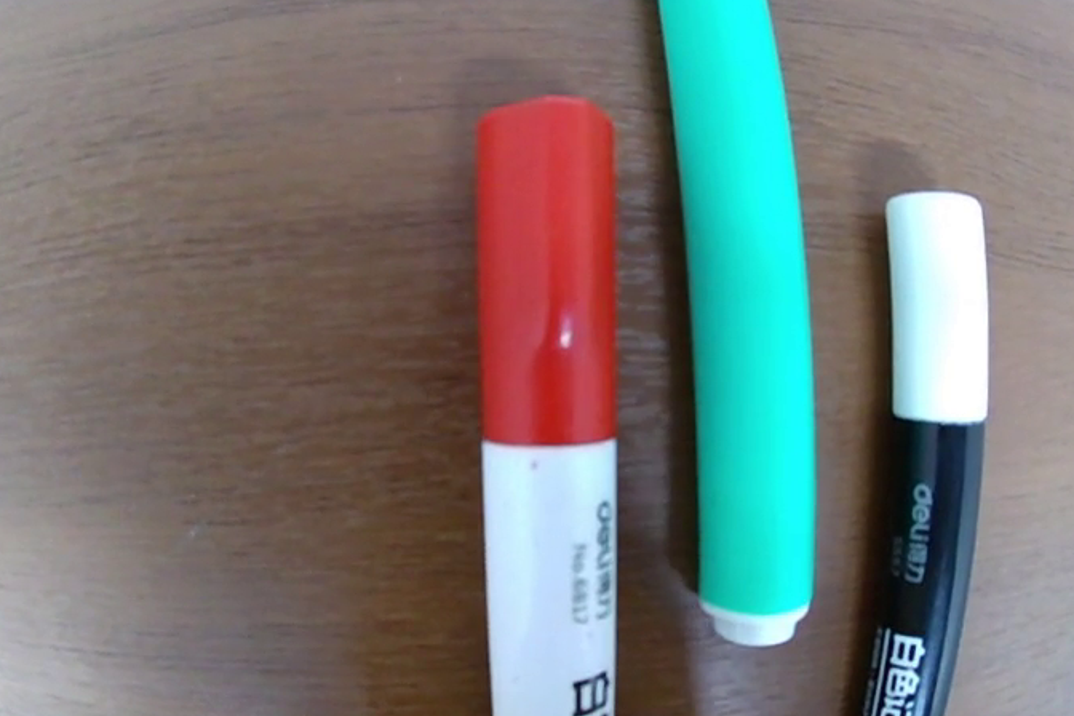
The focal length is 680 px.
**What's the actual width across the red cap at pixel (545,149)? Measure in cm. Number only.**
1.4

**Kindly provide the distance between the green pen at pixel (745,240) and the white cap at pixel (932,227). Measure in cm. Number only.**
2.9

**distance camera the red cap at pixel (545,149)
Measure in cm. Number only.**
6.6

